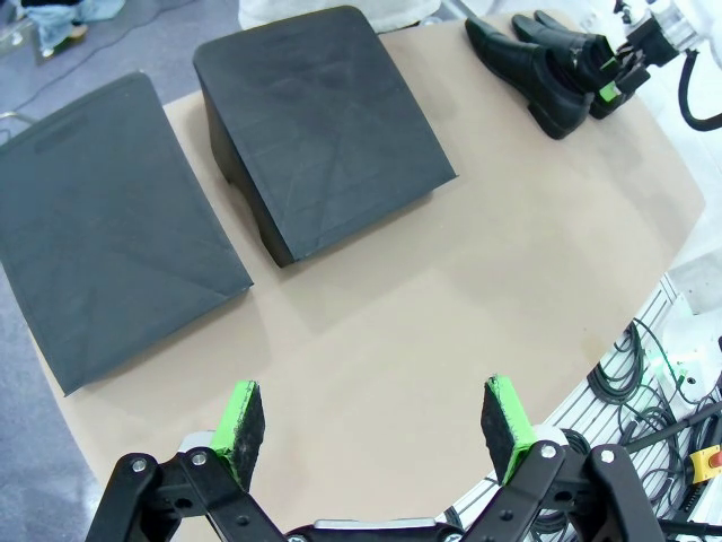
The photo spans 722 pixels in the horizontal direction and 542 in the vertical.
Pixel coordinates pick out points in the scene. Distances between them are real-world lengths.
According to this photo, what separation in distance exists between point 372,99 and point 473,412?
0.369 m

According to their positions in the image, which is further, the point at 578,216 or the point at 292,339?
the point at 578,216

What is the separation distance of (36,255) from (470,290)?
0.472 m

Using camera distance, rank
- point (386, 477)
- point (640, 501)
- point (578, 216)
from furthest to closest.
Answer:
1. point (578, 216)
2. point (386, 477)
3. point (640, 501)

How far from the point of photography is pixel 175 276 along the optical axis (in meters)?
0.341

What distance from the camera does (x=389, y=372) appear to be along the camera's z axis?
0.431m

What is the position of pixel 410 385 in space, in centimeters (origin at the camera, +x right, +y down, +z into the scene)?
(5.5, 12.0, 43.1)

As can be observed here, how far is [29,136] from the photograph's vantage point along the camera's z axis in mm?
284

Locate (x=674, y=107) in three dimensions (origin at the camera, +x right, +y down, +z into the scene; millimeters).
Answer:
(1167, -623, 1095)

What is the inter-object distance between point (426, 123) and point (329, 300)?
0.230 metres

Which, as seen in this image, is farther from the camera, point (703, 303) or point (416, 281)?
point (703, 303)

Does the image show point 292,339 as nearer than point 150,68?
Yes

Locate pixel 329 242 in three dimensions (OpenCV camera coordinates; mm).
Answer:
(-29, -33, 396)

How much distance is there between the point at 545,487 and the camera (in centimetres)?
8.0

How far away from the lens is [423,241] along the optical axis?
1.595ft

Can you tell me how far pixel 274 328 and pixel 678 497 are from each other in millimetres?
940

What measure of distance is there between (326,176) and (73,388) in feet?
1.054

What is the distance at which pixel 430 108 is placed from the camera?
0.552 metres

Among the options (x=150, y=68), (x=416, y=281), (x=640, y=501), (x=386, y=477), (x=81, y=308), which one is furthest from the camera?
(x=150, y=68)

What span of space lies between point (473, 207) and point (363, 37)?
0.840 feet

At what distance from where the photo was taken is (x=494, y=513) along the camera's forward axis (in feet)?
0.247

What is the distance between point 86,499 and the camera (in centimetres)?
95.4

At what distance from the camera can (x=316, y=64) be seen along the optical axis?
0.404m
